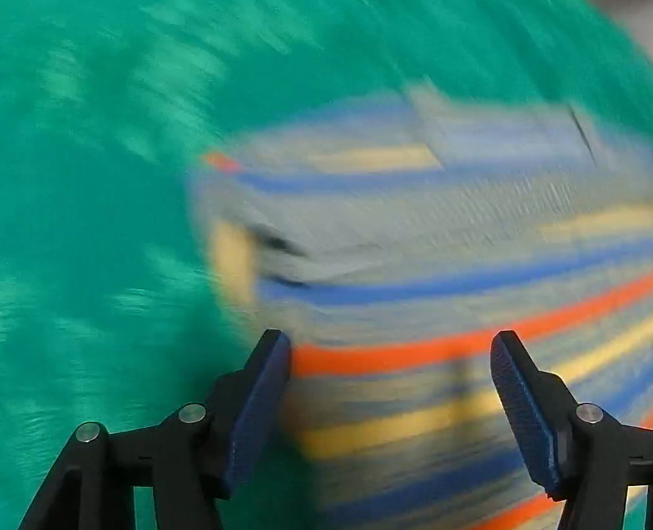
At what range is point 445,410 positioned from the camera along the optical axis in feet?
0.432

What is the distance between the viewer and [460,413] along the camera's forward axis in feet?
0.432

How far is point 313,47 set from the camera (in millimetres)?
200

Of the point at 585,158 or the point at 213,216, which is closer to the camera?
the point at 213,216

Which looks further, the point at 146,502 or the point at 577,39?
the point at 577,39

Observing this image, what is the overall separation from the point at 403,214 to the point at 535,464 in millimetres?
115

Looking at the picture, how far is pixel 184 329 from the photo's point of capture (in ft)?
0.425

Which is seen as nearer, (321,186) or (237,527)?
(237,527)

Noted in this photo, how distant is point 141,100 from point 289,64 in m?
0.083

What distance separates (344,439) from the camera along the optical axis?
123mm

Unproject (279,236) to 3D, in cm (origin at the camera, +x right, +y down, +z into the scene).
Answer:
(-1.8, -1.1, 14.6)

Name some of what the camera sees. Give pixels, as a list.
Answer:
- green cloth (52,199)

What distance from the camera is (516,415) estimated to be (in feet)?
0.281

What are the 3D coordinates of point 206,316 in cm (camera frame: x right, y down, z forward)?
(-4.3, 1.9, 13.2)

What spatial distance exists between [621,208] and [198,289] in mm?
248

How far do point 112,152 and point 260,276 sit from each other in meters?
0.092

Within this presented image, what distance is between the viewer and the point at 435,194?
0.167 m

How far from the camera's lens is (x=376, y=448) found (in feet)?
0.404
